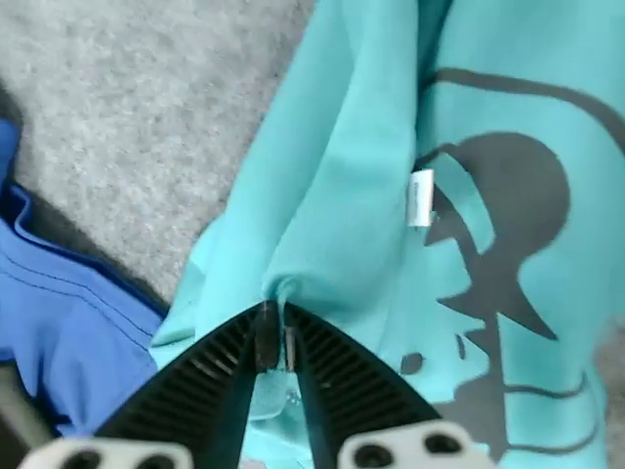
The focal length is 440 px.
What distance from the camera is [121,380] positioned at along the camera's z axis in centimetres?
20.2

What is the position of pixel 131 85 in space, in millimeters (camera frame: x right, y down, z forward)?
(-63, -54, 166)

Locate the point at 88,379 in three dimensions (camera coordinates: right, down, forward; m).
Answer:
(-0.098, 0.069, 0.206)

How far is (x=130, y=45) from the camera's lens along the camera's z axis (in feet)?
0.53

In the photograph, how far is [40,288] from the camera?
0.612 ft

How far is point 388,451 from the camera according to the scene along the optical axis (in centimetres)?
7.1

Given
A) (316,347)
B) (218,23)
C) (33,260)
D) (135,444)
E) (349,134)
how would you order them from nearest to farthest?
1. (135,444)
2. (316,347)
3. (349,134)
4. (218,23)
5. (33,260)

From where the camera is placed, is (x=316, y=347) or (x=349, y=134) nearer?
(x=316, y=347)

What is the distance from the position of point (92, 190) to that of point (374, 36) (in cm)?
12.4

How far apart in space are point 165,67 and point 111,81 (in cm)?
2.2

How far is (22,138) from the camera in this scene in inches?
6.99

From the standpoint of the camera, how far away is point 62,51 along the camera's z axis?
165mm

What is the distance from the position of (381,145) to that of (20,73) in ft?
0.46

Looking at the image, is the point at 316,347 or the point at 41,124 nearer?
the point at 316,347

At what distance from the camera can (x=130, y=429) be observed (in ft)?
0.26

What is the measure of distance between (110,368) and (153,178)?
0.09 meters

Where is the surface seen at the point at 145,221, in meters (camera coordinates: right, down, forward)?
(-0.064, -0.004, 0.182)

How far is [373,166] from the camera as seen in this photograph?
136mm

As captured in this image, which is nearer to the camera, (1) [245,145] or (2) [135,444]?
(2) [135,444]

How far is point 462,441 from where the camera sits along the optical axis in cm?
7.3

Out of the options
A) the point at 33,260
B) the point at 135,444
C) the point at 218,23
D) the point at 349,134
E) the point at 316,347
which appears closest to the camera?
the point at 135,444

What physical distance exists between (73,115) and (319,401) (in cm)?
14.7
